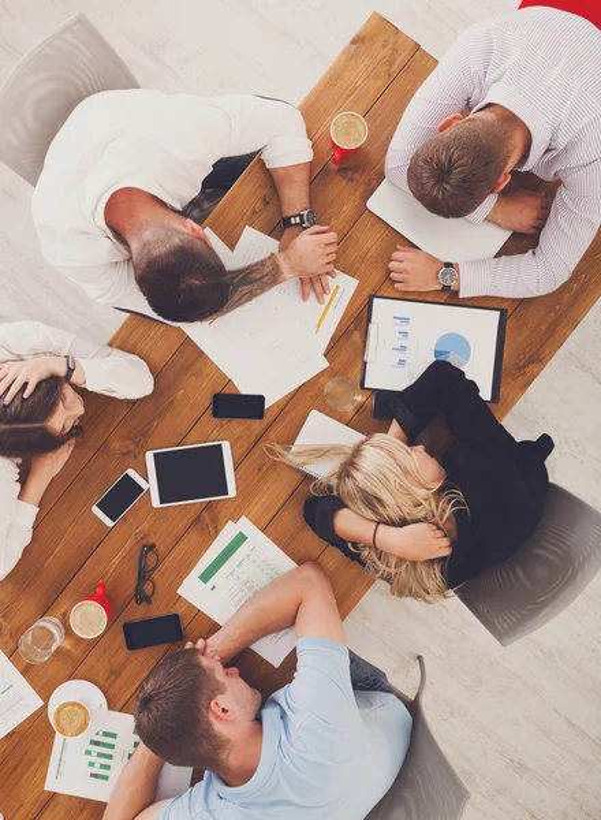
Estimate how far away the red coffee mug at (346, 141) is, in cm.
190.9
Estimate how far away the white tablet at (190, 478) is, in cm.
198.1
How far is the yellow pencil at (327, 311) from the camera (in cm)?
198.7
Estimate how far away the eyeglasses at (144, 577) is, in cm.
197.4
